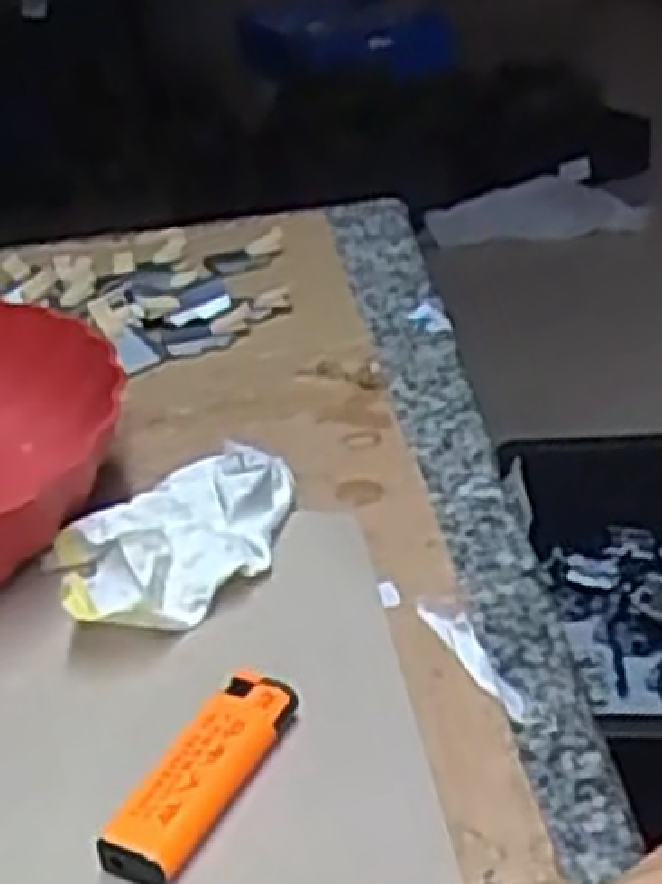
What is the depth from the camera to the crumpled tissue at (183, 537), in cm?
52.3
